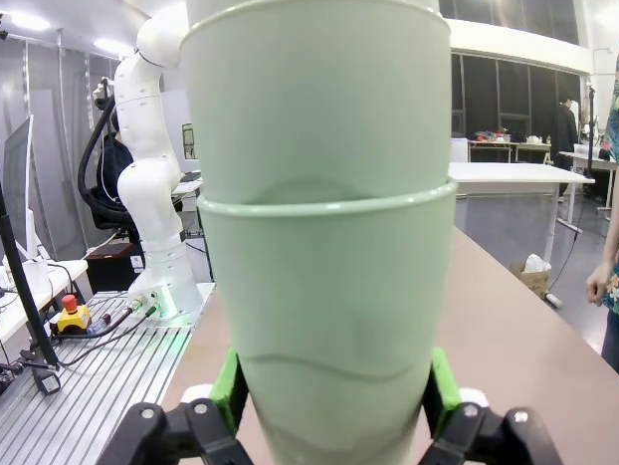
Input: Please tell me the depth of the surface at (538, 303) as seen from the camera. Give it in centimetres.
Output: Looks like 52.3 cm.
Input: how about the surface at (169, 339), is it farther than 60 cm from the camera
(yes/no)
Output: yes
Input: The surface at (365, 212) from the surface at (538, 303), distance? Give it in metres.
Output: Approximately 0.612 m.
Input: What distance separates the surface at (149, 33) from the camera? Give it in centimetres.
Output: It's about 61.2 cm away.
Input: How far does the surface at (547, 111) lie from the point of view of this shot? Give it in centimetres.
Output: 569.7 cm.
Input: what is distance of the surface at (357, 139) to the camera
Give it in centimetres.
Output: The depth is 6.4 cm.
